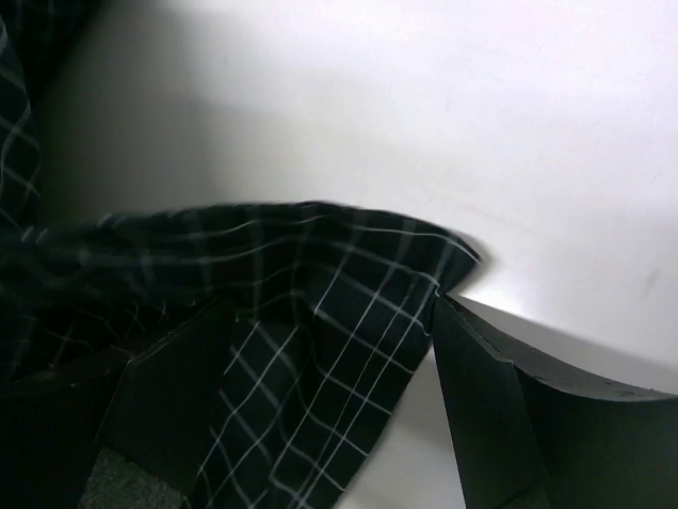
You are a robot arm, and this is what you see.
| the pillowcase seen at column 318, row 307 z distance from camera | 177 mm |
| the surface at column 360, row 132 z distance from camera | 171 mm |
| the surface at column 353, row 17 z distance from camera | 175 mm |
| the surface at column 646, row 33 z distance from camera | 126 mm |
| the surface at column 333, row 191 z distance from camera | 174 mm |
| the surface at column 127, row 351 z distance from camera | 94 mm |
